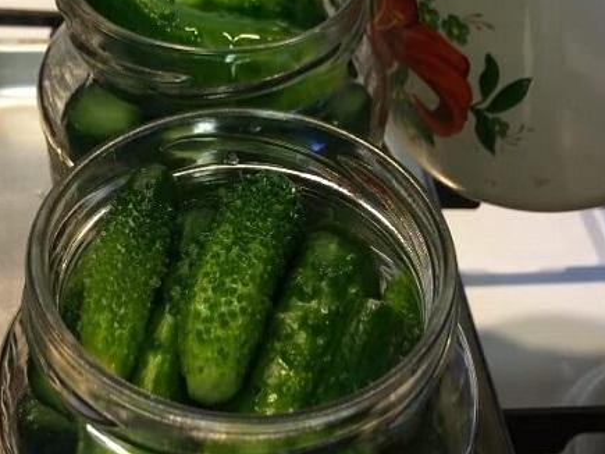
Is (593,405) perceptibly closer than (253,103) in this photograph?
No

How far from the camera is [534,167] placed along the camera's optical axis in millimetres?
427

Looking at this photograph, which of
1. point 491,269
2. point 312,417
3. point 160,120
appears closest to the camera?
point 312,417

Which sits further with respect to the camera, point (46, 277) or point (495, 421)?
point (495, 421)

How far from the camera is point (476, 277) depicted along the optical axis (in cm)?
56

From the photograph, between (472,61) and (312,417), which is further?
(472,61)

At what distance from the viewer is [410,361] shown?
0.92 ft

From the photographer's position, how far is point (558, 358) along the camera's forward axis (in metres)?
0.52

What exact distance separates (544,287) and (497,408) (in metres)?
0.13

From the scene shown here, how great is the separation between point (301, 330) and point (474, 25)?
15 centimetres

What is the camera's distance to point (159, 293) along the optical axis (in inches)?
12.7

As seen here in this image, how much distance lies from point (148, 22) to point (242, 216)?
98mm

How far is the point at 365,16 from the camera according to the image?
0.41 metres

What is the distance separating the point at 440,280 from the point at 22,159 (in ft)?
1.21

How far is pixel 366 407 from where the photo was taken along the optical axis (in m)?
0.27

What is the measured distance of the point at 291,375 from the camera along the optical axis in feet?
0.98

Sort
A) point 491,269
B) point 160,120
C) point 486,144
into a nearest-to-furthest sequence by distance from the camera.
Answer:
point 160,120 → point 486,144 → point 491,269

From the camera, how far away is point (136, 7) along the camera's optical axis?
1.27 feet

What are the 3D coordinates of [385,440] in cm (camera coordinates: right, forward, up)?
(2, 30, -6)

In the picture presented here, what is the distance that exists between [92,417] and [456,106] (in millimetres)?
209

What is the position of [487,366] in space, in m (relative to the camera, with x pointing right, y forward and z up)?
(0.08, 0.47, -0.06)

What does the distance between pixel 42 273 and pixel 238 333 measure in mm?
56

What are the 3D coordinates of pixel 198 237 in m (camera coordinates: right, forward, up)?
(-0.03, 0.33, 0.00)
